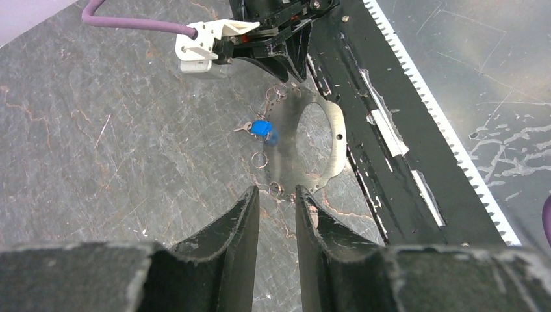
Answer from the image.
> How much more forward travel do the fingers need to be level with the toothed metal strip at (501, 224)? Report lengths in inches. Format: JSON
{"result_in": 2.2}
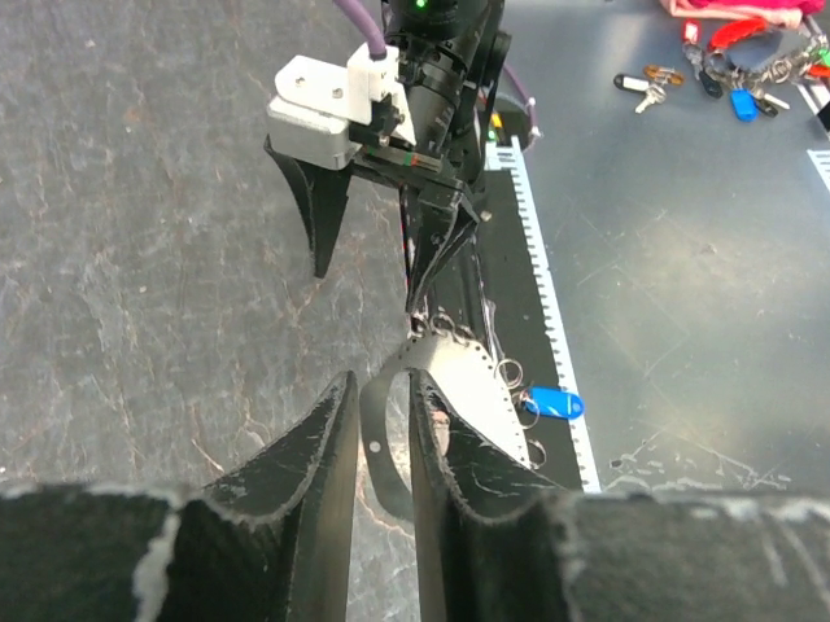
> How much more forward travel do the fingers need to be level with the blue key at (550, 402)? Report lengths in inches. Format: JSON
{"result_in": 5.8}
